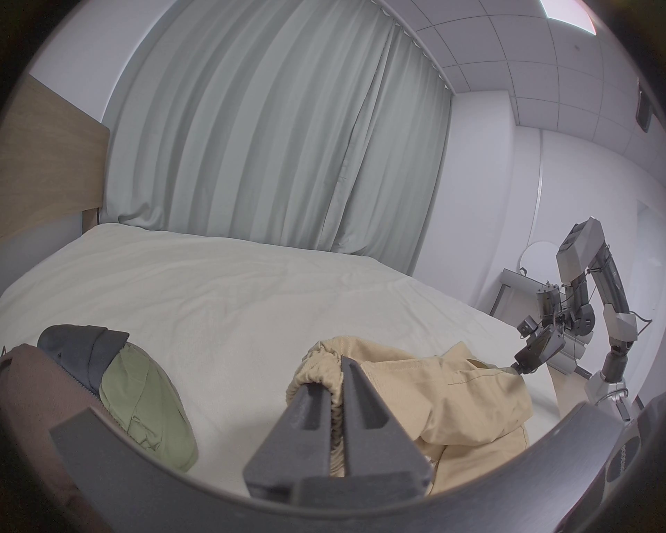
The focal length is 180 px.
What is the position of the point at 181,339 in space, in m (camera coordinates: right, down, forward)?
(-0.242, 0.116, 0.222)

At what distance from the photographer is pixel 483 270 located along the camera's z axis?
1714 millimetres

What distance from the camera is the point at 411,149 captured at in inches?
57.84

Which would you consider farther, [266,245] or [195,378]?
[266,245]

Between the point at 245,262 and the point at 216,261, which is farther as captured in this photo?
the point at 245,262

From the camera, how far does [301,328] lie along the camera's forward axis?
36.2 cm

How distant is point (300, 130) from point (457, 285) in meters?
2.158

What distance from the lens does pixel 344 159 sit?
117.5cm

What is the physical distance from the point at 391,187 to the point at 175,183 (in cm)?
158.2

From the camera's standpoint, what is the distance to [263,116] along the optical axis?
2.623 feet

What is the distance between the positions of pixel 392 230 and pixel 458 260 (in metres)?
0.902

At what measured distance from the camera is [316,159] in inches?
42.87

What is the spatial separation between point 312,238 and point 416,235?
1.312 m

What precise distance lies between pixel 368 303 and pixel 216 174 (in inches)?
38.55

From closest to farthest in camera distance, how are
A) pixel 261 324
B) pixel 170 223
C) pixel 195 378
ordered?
pixel 195 378 → pixel 261 324 → pixel 170 223

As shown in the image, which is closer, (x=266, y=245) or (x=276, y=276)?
(x=276, y=276)

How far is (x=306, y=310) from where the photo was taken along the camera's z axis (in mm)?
442

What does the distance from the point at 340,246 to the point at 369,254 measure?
38.8 centimetres

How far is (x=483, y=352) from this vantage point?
0.415 metres

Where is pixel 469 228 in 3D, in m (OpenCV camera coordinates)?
(1.562, -0.440, 1.723)

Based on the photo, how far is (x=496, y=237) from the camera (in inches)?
62.80

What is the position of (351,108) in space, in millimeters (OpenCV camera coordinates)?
(134, -1162, 1048)

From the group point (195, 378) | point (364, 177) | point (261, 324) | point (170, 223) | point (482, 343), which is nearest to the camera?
point (195, 378)
